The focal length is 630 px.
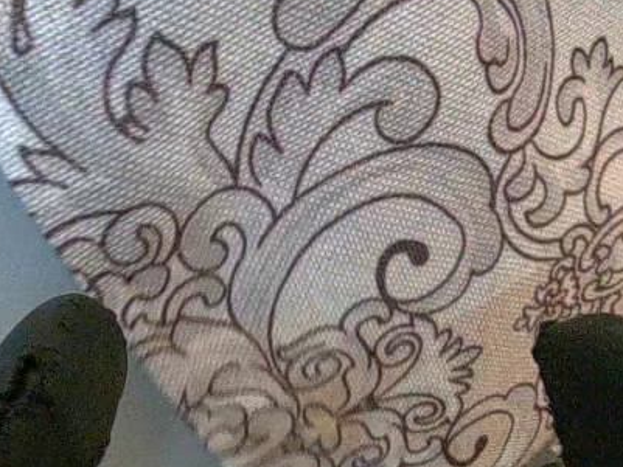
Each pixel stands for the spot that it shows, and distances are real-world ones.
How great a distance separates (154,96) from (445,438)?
0.459ft

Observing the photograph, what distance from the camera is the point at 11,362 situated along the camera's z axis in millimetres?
71

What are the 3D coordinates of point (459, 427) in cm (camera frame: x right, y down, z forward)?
(4.8, 6.3, 20.1)

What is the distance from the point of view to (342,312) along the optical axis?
0.169 meters

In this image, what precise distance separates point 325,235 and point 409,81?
0.042 meters

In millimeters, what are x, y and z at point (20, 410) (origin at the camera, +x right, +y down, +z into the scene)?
(-31, 19, 65)

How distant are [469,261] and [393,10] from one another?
7.2 cm

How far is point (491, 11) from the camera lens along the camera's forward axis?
156 mm

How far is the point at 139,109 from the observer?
0.129 m

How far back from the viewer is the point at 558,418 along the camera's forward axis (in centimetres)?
9.8

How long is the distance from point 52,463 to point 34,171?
0.079 m

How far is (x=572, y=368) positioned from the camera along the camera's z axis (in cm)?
9.0

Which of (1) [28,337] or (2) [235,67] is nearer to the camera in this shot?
(1) [28,337]

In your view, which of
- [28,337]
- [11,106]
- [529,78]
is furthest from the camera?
[529,78]

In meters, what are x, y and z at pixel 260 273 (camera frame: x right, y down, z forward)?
(-0.013, 0.010, 0.157)

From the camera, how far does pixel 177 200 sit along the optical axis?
13.9cm

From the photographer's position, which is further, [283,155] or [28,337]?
[283,155]

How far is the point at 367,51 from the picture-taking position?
14.6 centimetres

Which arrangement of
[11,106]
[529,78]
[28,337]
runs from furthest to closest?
[529,78], [11,106], [28,337]

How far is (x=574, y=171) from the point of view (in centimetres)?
18.5

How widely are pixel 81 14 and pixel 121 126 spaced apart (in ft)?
0.072

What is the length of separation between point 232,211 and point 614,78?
11.6cm

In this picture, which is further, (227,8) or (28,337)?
(227,8)
